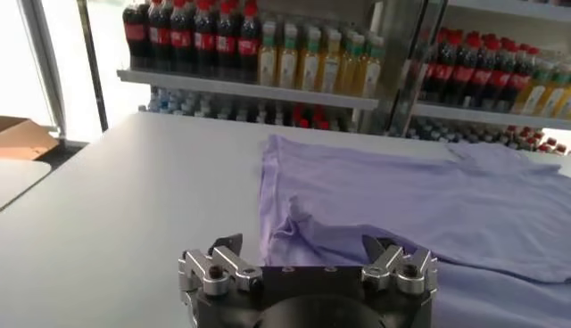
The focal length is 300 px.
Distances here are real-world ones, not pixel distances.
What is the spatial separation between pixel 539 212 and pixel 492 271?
182 millimetres

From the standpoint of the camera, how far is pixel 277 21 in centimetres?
100.4

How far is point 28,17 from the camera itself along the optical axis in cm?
143.1

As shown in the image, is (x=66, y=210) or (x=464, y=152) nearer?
(x=66, y=210)

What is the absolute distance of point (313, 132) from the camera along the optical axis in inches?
20.41

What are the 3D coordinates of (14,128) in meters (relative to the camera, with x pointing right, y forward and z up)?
(-1.408, 1.516, 0.209)

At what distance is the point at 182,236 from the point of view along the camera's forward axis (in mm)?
272

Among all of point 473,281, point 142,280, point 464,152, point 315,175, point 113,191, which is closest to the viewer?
point 142,280

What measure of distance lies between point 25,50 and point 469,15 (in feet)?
7.06

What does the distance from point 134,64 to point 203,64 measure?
0.23 metres

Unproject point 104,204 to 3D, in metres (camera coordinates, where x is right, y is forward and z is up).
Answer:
(-0.183, 0.295, -0.036)

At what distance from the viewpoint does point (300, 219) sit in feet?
0.90

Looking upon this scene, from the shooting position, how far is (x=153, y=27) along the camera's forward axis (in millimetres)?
913

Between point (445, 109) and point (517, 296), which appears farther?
point (445, 109)

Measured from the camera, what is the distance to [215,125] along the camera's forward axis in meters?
0.49

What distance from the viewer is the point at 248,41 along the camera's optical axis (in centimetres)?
94.5

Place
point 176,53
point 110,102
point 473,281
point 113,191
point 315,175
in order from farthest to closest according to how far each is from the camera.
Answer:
point 110,102, point 176,53, point 315,175, point 113,191, point 473,281

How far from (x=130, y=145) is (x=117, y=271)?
0.22 metres

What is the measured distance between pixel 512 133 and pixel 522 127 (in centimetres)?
7.1

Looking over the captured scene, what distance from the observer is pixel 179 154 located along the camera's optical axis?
0.40 metres

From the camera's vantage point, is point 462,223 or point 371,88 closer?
point 462,223

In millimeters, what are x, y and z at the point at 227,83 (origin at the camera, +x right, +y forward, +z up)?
(-192, 978, 284)

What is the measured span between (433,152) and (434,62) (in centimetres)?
64.4
